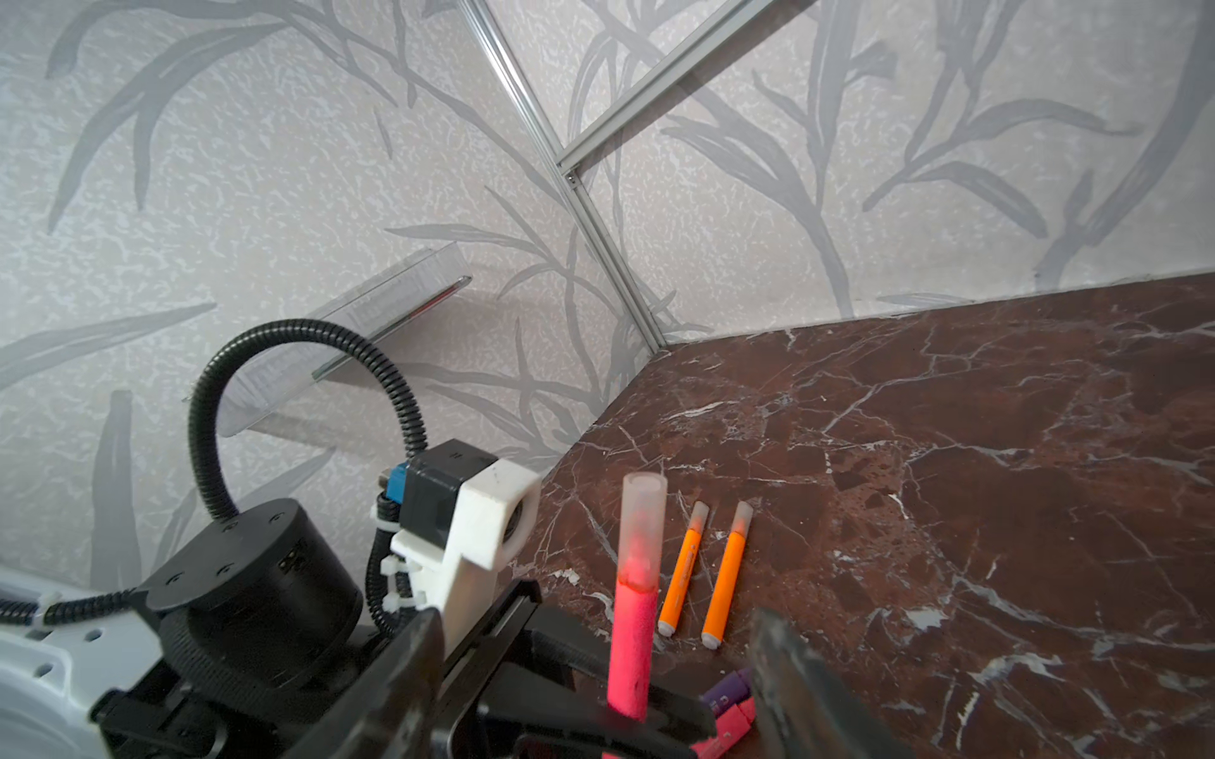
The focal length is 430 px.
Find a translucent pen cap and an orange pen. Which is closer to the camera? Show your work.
Translucent pen cap: at (643, 499), depth ≈ 14.6 cm
Orange pen: at (728, 575), depth ≈ 37.2 cm
Compare the depths: 14.6 < 37.2
Closer to the camera: translucent pen cap
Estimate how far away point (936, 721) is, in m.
0.241
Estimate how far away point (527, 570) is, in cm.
55.9
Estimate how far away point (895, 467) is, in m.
0.378
